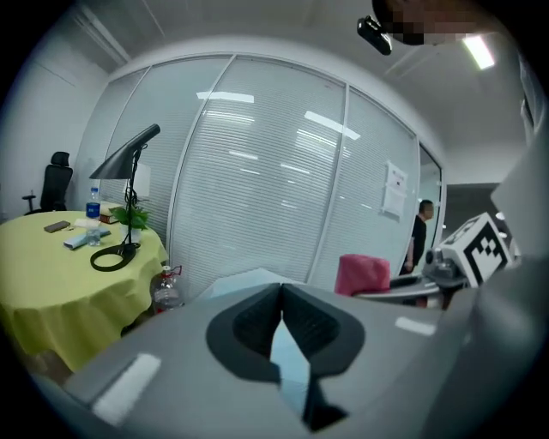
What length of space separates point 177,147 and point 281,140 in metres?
0.806

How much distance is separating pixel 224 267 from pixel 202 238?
27.6cm

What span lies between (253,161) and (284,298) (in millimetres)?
915

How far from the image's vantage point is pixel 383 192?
1021mm

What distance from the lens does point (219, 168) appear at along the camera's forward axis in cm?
84.2

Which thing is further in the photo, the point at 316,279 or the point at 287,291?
the point at 316,279

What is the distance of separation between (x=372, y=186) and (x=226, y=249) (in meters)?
1.355

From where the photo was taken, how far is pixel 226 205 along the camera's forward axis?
88.0 centimetres

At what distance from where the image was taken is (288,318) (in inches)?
3.54

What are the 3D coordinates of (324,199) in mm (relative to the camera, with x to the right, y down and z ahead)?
(370, -148, 954)

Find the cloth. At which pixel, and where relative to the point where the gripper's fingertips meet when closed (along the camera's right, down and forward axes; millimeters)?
(364, 275), offset (103, 19, 28)

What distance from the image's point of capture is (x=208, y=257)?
910 mm

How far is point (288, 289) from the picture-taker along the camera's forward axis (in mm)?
94

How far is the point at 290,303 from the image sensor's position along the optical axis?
89 mm

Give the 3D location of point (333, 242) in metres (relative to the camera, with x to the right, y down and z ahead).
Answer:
(0.467, 0.195, 1.006)

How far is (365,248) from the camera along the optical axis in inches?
41.73

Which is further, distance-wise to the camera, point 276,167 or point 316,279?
point 316,279

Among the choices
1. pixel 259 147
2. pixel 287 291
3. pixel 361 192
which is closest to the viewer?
pixel 287 291

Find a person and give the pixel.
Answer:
(419,237)

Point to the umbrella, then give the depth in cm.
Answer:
(250, 279), 75.7 cm
